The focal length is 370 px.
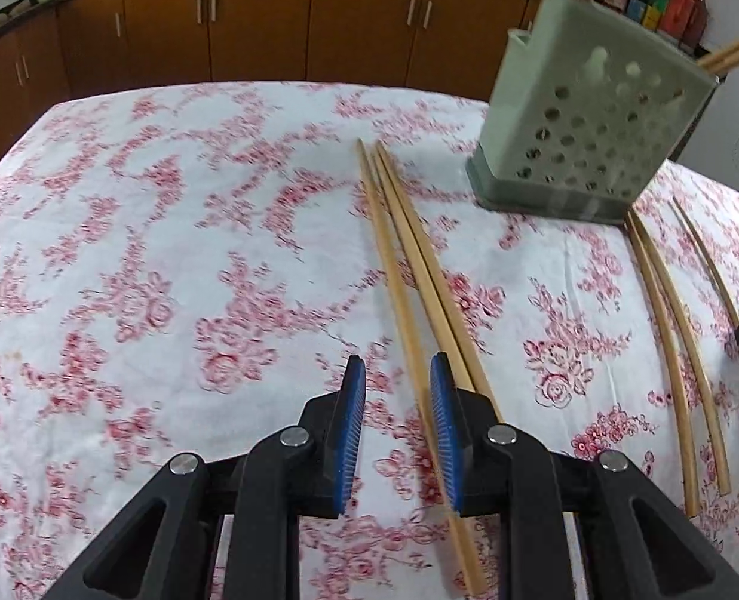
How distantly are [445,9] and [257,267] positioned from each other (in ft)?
4.058

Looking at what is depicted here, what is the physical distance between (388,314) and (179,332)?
0.093 metres

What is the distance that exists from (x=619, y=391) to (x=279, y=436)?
15.8 centimetres

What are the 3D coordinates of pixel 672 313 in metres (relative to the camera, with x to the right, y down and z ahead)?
(0.196, 0.013, 0.181)

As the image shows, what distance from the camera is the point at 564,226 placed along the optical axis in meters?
0.213

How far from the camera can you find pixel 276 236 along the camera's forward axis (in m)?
0.180

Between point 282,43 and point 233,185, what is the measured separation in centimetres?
117.1

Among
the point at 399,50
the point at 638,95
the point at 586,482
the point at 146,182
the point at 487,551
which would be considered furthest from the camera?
the point at 399,50

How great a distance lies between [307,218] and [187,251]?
0.217ft

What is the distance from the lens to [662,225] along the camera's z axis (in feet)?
0.780

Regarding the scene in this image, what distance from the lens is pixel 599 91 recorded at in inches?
5.46

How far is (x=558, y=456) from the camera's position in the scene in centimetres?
7.4

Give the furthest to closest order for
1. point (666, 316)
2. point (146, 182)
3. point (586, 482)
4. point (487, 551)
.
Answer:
point (146, 182) > point (666, 316) > point (487, 551) > point (586, 482)

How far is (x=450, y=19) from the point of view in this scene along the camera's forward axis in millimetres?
947

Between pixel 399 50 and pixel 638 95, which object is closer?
pixel 638 95

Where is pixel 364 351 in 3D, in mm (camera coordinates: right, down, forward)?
(-2, 21, 150)

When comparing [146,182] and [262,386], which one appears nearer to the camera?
[262,386]

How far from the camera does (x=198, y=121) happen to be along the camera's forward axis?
235 mm

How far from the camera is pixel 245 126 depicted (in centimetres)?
23.4

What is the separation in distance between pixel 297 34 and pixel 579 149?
1.214 meters

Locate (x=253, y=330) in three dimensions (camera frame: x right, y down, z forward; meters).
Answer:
(-0.049, 0.013, 0.150)

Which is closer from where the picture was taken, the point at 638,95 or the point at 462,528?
the point at 462,528

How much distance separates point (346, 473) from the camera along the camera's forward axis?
0.259 feet
